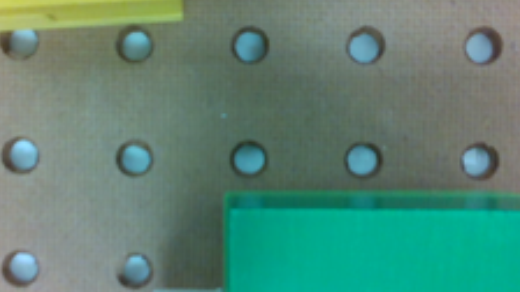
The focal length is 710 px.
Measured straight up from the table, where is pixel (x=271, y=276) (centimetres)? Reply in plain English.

Its height is 3.4 cm.

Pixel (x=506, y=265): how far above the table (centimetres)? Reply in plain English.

It's 3.5 cm up.

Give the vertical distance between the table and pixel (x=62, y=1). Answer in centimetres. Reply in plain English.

It's 3.1 cm up.

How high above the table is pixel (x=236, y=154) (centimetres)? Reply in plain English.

Its height is 0.0 cm.

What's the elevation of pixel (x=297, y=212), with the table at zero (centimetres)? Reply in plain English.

Its height is 3.4 cm.

